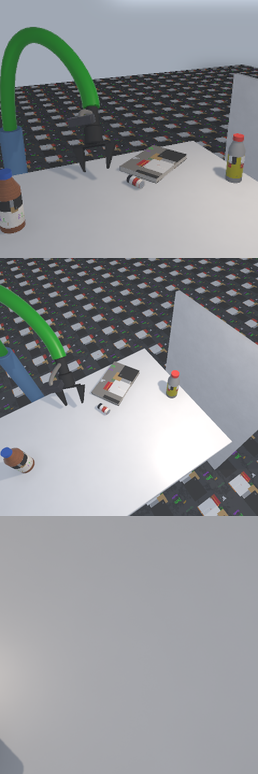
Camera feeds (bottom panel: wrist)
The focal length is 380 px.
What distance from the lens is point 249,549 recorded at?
0.19 m

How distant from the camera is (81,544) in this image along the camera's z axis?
21.1 centimetres

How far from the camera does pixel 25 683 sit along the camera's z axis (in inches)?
8.03

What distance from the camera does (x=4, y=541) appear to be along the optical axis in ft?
0.73

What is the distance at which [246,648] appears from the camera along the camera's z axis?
0.18m

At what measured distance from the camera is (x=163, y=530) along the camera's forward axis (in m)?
0.20

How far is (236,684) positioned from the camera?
178 millimetres

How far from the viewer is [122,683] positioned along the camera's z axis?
0.628 ft

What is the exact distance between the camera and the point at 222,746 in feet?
0.57
